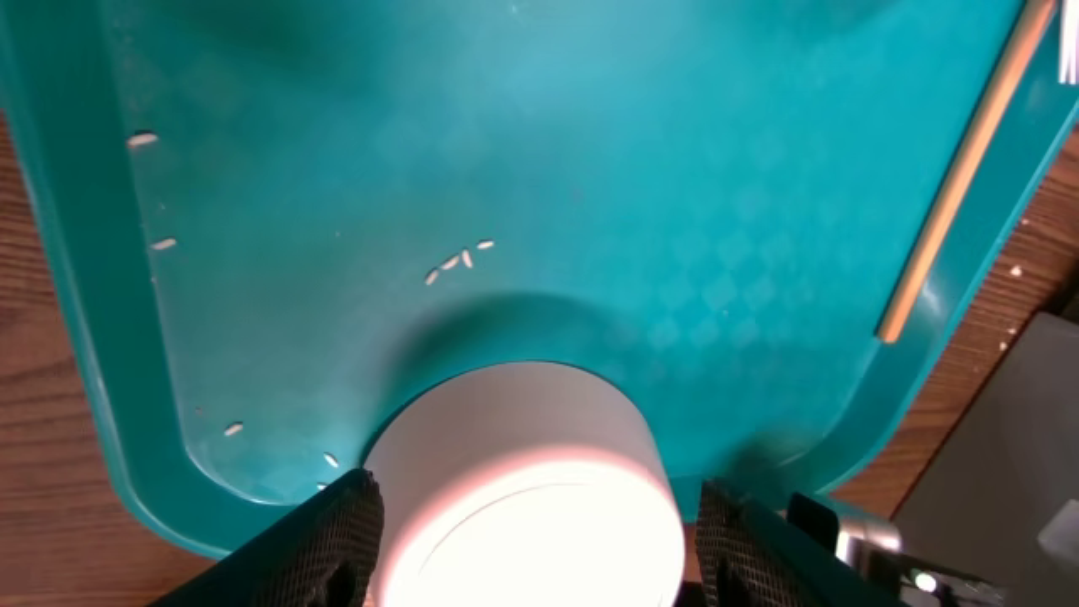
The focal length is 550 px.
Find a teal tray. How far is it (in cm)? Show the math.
Position in the image: (687, 149)
Edges: (54, 278), (982, 278)
Size in the image = 982 - 54 = 928 px
Real size ≈ 29.9 cm
Depth = focal length · real size / size in the image = 550 · 29.9 / 928 = 17.7 cm
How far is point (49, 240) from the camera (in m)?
0.127
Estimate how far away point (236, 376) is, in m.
0.170
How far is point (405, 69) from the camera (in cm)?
14.0
